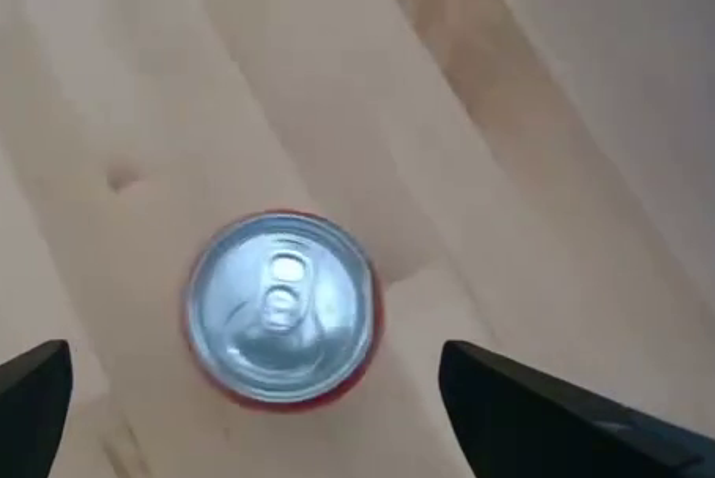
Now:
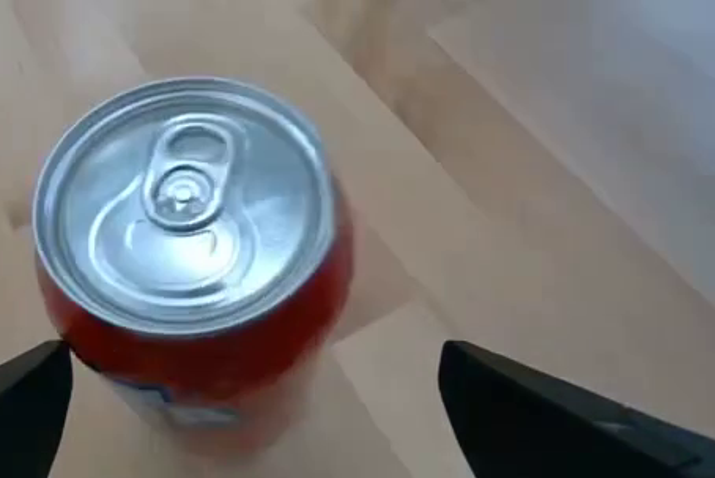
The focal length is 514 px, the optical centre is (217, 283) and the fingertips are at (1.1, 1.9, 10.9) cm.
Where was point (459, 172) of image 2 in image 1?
[496, 141]
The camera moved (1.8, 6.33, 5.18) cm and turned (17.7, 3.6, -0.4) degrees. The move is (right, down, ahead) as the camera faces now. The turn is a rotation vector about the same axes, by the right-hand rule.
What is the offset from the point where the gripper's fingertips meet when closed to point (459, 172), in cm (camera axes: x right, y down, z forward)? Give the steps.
Match in image 1: (496, 141)
Lens distortion: small
With the camera's turn undone = (496, 141) rotated by (-17.7, -3.6, 0.4) degrees = (447, 307)
Shift in y = 307 − 172 = 135 px
Pixels from centre = 307 − 283 = 24 px
Depth = (focal length × move down − pixels from centre × move ahead) ÷ shift = (514 × 6.33 − 24 × 5.18) ÷ 135 = (3253.62 − 124.32) ÷ 135 = 3129.3 ÷ 135 = 23.2 cm
Right of the camera = (x − centre x) × depth ÷ focal length = (459 − 217) × 23.2 ÷ 514 = 10.9 cm
Down from the camera = (y − centre y) × depth ÷ focal length = (172 − 283) × 23.2 ÷ 514 = -5.0 cm
Offset = (right, down, depth) − fingertips = (10.9, -5.0, 23.2) − (1.1, 1.9, 10.9) = (9.8, -6.9, 12.3) cm
Between the fingers? no
